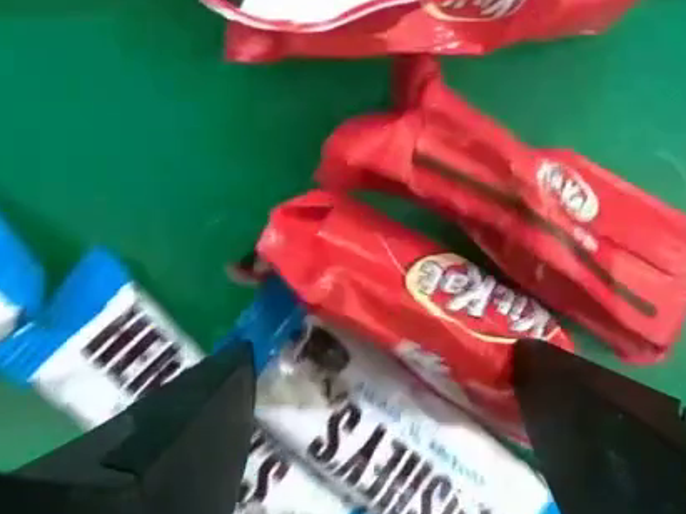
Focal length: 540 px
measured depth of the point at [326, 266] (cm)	10
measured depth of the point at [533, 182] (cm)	10
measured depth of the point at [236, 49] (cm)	11
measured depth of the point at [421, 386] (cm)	12
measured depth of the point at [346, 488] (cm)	11
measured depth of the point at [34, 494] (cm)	4
